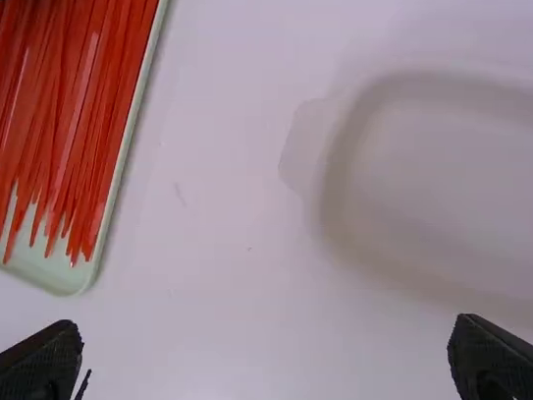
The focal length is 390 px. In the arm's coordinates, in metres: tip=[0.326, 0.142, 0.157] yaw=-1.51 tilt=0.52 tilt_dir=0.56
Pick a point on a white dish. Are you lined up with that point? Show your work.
White dish: at (450, 184)
Where the gripper would land: (337, 244)
Offset right in the image ≈ 0.076 m
Offset up in the image ≈ 0.042 m
Image right, in the arm's axes = (cos(yaw), sin(yaw)) = (cos(-1.51), sin(-1.51)) = (0.061, -0.998)
Image up, in the arm's axes = (-sin(yaw), cos(yaw)) = (0.998, 0.061)
Move = offset right · image right + offset up · image up = 0.076 · (0.061, -0.998) + 0.042 · (0.998, 0.061) = (0.047, -0.073) m
Target = tip + move = (0.326, 0.142) + (0.047, -0.073) = (0.373, 0.069) m
Length of the move = √(0.047² + (-0.073)²) = 0.087 m
Lined up (within 0.02 m)? 0.087 ≥ 0.02, so no
